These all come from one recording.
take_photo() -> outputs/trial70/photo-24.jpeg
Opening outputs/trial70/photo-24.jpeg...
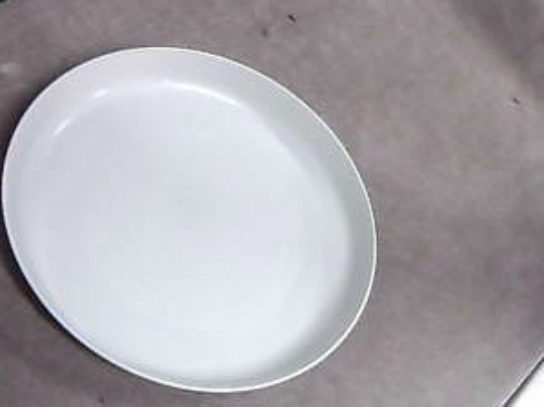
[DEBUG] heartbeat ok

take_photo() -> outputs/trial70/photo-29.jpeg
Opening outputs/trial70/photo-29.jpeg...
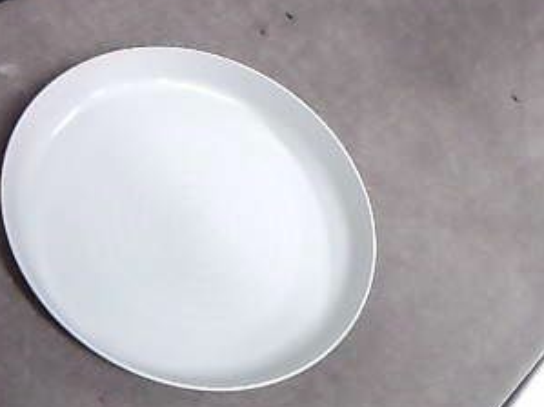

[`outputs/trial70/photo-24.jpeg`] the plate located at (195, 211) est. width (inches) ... 7
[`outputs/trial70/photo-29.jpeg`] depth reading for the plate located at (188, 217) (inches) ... 17
